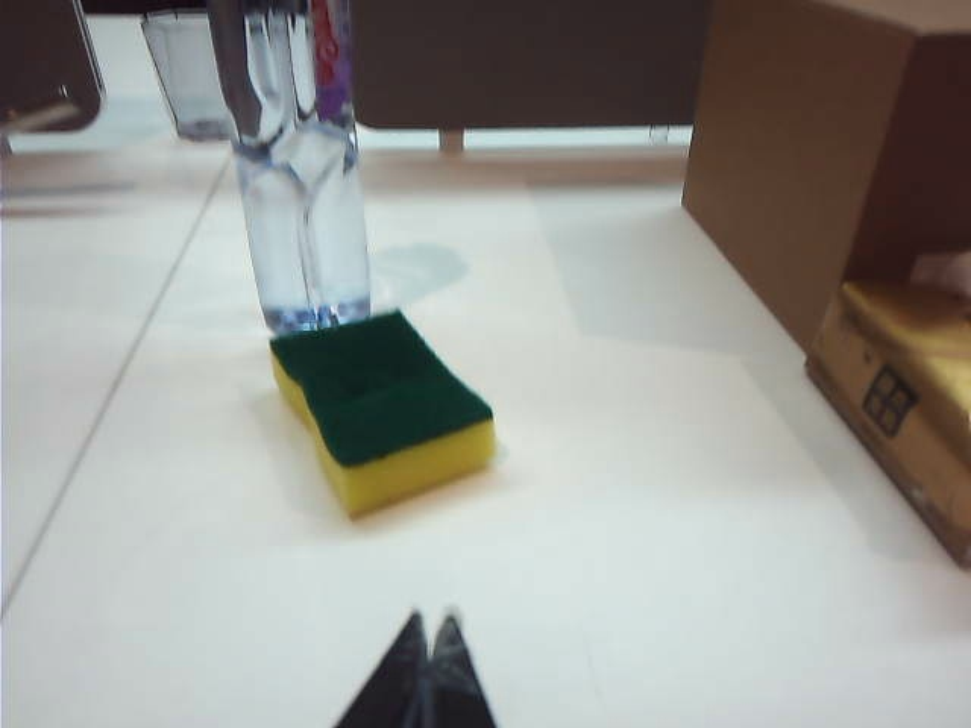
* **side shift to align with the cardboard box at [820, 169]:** right by 0.18 m
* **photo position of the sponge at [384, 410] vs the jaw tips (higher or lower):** higher
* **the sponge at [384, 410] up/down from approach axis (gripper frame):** down by 0.08 m
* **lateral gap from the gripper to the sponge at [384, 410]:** left by 0.04 m
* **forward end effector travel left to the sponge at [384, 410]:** 0.18 m
